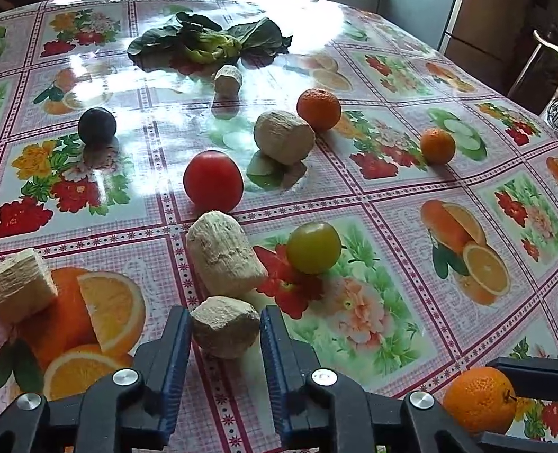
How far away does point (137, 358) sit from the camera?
0.084 m

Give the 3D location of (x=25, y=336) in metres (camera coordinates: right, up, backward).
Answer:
(-0.112, -0.050, -0.108)

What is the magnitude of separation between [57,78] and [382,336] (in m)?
0.342

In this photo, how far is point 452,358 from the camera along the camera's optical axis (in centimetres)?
15.0

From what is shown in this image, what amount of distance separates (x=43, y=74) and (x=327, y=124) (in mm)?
281

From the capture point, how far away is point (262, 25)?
1.073 ft

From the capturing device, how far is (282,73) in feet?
1.029

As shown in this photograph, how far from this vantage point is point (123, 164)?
189 millimetres

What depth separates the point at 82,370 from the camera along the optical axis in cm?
10.8

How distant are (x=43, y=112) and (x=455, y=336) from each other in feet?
1.121

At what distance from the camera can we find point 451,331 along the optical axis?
16.1cm

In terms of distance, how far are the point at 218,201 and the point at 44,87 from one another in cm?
23.1

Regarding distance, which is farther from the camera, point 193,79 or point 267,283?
point 193,79

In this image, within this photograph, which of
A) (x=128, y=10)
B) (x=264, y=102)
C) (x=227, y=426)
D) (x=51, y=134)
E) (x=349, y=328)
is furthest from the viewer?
(x=128, y=10)

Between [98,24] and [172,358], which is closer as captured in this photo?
[172,358]

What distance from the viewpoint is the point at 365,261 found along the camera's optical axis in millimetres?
180

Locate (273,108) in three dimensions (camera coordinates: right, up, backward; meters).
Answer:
(-0.003, 0.101, -0.268)

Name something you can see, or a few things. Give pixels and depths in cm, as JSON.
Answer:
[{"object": "green fruit", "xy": [314, 246], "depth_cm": 15.4}, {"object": "dark plum", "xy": [97, 125], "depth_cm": 18.3}, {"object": "red tomato", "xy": [213, 187], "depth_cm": 16.3}]
